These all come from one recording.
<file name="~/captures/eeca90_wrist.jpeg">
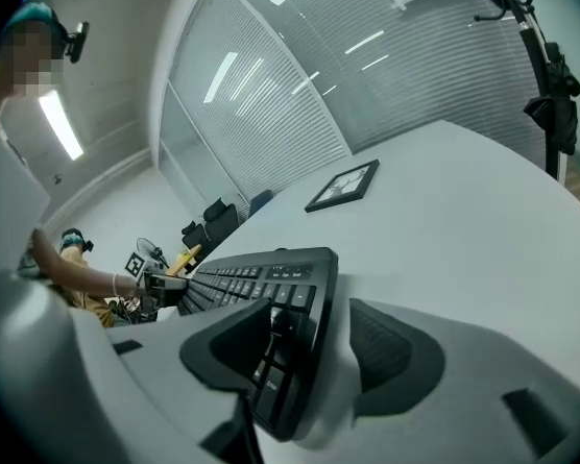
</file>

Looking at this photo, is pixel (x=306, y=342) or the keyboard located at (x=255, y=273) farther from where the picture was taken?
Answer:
The keyboard located at (x=255, y=273)
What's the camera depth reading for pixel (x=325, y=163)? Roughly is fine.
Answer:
Approximately 81 cm
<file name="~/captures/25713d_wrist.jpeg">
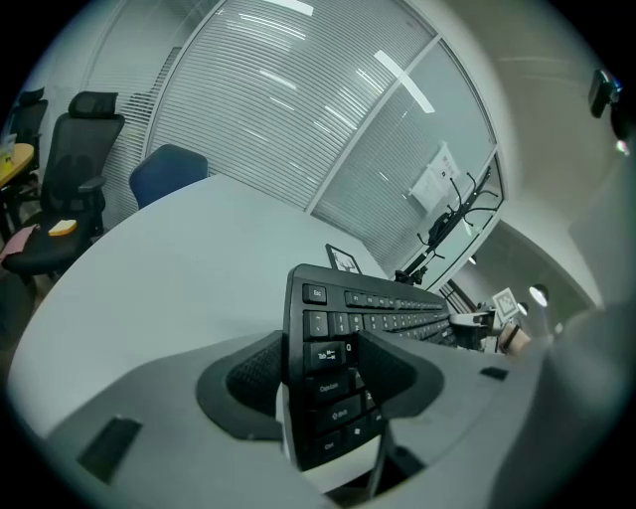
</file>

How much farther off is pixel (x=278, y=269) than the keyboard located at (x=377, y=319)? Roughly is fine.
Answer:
Approximately 24 cm
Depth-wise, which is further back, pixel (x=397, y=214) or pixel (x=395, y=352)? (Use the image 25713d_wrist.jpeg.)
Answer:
Pixel (x=397, y=214)
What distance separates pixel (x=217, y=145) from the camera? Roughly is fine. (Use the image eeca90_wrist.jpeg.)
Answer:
Approximately 122 cm
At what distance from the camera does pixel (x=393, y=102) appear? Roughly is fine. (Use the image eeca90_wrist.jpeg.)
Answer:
Approximately 44 cm
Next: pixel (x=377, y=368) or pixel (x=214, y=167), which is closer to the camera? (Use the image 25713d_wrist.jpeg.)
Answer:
Pixel (x=377, y=368)
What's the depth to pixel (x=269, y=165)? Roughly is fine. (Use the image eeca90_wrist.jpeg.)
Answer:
Approximately 105 cm
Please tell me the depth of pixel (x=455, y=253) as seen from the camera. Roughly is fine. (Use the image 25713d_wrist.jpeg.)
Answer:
Approximately 144 cm
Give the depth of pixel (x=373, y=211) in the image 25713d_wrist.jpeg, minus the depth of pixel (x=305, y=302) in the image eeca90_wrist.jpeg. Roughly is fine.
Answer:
87 cm
